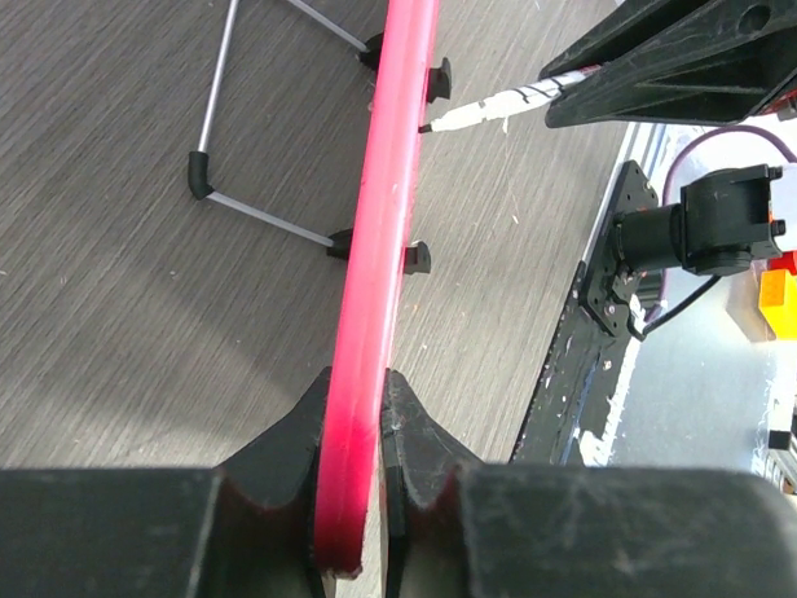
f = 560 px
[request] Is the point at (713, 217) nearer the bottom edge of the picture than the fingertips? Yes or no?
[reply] no
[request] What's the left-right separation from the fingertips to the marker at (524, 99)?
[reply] 67 millimeters right
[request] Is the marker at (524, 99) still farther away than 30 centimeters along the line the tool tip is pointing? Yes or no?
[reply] no
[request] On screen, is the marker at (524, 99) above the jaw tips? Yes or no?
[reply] yes
